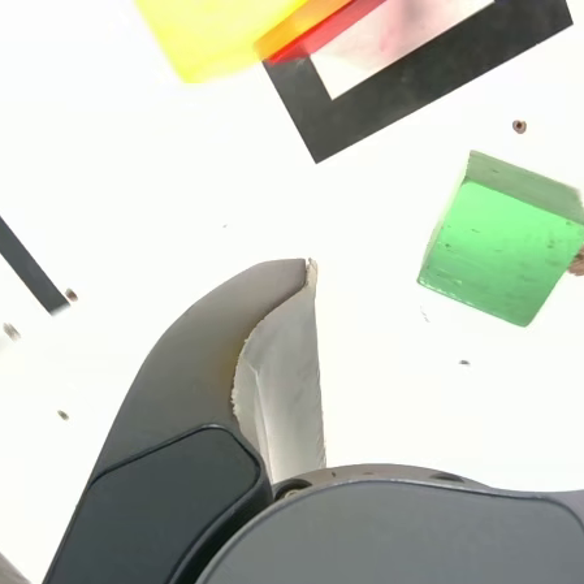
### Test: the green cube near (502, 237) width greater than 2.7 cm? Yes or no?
Yes

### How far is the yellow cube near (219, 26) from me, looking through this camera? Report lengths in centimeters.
11.1 cm

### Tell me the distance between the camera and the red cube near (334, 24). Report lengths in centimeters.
15.2 cm

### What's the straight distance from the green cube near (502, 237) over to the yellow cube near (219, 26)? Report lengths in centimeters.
9.7 cm

